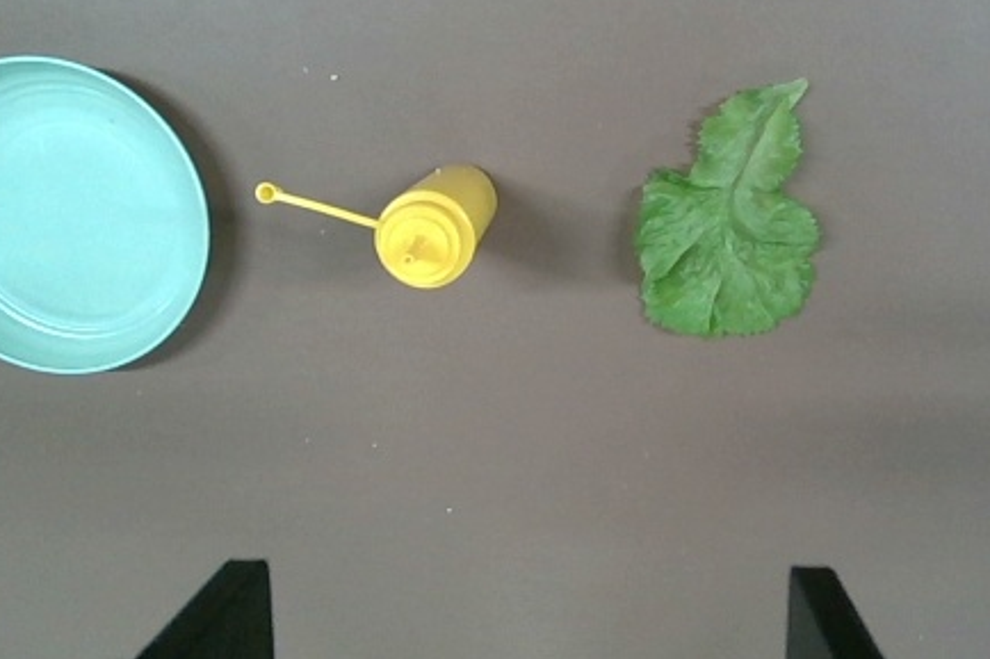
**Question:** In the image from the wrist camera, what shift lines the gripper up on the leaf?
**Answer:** You'd go 93mm right and 31mm up.

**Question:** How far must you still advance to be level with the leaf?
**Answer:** Approximately 389mm.

